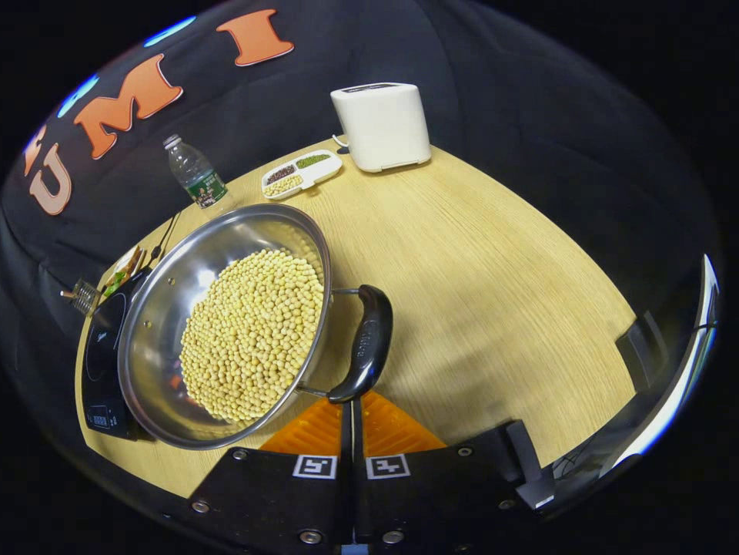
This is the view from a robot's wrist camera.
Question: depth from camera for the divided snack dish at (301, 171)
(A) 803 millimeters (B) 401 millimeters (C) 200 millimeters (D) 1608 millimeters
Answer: (B) 401 millimeters

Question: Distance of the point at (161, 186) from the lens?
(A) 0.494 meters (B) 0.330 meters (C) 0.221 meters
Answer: (A) 0.494 meters

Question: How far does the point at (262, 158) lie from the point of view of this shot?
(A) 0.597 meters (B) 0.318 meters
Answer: (A) 0.597 meters

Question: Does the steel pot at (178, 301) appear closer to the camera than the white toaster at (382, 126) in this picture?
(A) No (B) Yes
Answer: (B) Yes

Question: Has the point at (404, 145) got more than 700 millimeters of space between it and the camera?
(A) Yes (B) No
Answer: (B) No

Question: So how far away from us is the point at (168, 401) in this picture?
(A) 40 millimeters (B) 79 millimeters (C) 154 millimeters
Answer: (C) 154 millimeters

